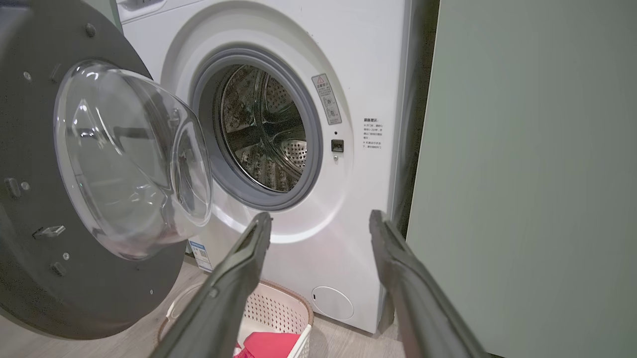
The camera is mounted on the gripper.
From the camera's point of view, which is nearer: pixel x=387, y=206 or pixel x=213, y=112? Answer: Pixel x=387, y=206.
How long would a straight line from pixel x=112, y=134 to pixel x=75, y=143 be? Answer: 0.038 m.
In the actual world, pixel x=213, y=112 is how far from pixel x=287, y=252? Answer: 0.386 m.
